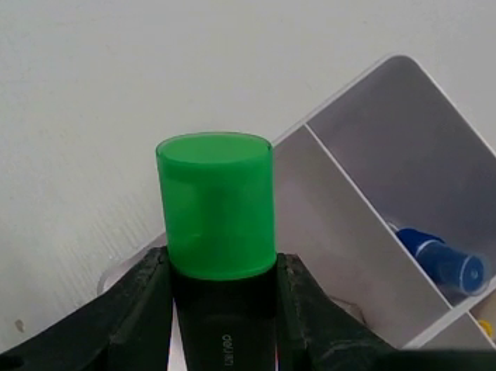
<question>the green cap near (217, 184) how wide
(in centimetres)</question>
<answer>Approx. 2.5 cm</answer>
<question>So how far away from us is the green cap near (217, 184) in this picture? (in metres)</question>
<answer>Approx. 0.119 m</answer>
